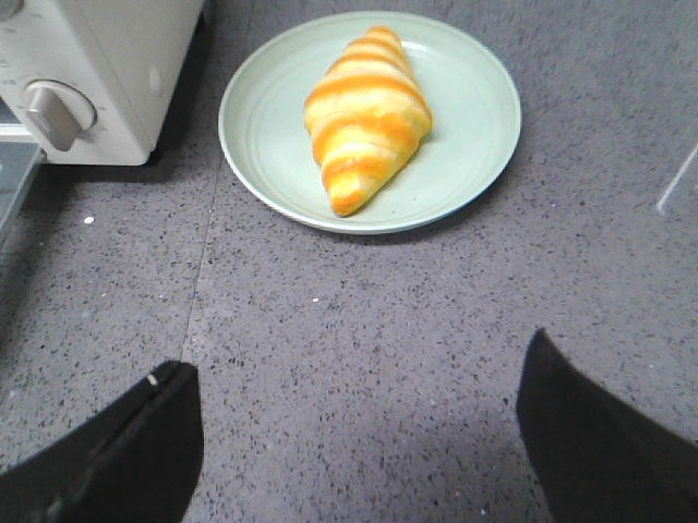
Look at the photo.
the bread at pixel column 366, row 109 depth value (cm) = 32.5
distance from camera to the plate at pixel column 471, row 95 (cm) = 37.6
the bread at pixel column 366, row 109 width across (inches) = 2.9
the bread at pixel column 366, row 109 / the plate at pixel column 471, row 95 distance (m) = 0.094
